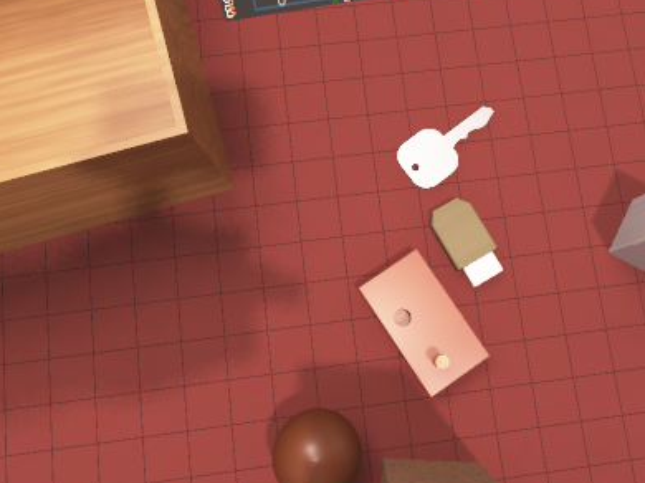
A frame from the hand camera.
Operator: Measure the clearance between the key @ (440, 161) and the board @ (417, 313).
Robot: 1.3 inches
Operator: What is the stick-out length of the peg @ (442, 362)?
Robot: 0.6 inches
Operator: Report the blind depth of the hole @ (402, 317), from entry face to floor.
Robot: 0.4 inches
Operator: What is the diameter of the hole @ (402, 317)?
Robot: 0.3 inches
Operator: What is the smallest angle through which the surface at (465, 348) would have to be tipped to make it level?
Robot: 0 degrees
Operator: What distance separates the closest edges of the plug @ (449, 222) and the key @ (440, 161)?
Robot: 0.4 inches
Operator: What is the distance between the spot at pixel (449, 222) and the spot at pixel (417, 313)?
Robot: 1.9 inches
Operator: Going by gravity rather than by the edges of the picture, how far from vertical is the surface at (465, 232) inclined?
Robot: 90 degrees
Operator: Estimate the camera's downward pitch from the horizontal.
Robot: 81 degrees
